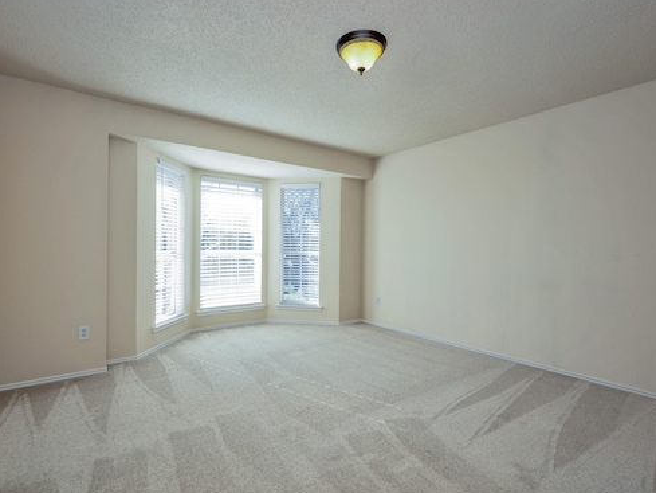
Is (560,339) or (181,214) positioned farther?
(181,214)

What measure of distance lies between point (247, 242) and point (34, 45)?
3.48 metres

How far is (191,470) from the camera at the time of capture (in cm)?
195

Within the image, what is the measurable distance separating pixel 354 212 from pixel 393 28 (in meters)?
3.60

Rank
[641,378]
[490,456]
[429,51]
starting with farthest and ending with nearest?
[641,378]
[429,51]
[490,456]

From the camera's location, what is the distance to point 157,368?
11.6 feet

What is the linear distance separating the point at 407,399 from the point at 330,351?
4.72 ft

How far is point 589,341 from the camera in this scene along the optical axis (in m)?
3.50

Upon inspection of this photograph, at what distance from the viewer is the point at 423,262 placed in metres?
5.03

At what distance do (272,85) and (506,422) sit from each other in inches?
130

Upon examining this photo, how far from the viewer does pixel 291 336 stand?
4.89 meters

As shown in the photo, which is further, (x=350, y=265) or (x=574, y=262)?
(x=350, y=265)

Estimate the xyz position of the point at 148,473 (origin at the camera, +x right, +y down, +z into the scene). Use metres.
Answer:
(-0.99, 1.25, 1.92)

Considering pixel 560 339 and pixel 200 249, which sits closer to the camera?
pixel 560 339

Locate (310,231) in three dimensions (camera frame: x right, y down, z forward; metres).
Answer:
(-0.29, -0.24, 5.81)

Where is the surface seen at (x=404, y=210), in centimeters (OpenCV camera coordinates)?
(112, -54, 531)

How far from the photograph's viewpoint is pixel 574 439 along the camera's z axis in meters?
2.38

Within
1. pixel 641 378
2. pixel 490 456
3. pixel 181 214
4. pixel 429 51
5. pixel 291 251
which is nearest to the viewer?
pixel 490 456

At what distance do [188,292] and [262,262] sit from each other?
1280 millimetres

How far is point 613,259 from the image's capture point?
11.1 feet

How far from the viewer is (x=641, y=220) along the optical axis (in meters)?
3.21

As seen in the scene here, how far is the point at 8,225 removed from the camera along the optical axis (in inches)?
116

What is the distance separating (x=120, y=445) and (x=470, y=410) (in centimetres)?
248
